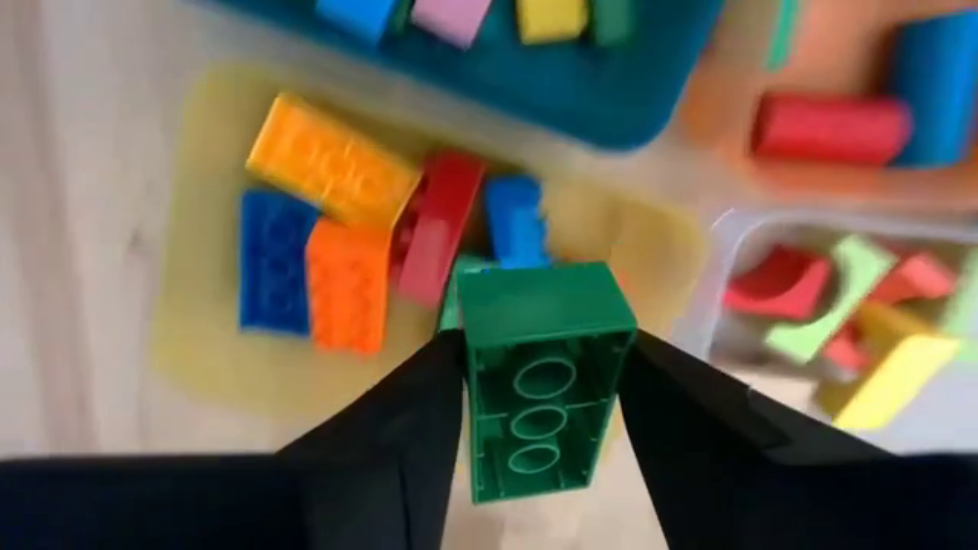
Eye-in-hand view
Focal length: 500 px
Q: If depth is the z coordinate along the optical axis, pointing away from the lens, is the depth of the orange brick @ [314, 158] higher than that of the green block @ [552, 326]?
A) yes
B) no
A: A
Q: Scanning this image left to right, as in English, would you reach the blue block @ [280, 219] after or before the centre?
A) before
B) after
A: A
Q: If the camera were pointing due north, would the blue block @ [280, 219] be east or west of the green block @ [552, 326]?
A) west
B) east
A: A
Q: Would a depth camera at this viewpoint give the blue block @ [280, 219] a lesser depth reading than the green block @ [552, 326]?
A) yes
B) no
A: B
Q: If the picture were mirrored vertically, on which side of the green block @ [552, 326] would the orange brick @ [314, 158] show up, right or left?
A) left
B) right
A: A
